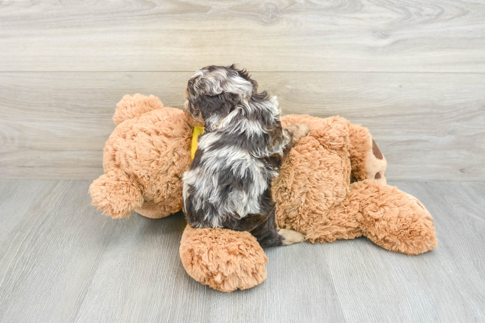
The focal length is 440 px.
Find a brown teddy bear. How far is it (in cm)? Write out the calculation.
Pixel: (299, 193)
Opposite edges: (104, 168), (430, 215)
Size in pixels = √((430 − 104)² + (215 − 168)²) = 329 px
Physical size ≈ 52.0 cm
Distance from the camera = focal length × physical size / size in pixels = 440 × 52.0 / 329 = 69.5 cm
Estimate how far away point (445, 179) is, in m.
0.908
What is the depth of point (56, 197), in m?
0.848
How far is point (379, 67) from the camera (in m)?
0.796
